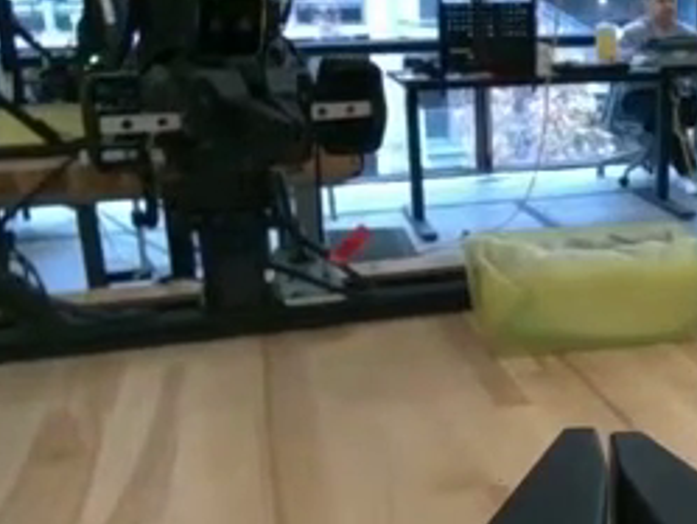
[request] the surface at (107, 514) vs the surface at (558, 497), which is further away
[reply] the surface at (107, 514)
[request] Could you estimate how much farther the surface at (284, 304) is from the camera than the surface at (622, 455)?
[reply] roughly 66.3 cm
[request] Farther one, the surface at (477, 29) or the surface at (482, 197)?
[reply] the surface at (482, 197)
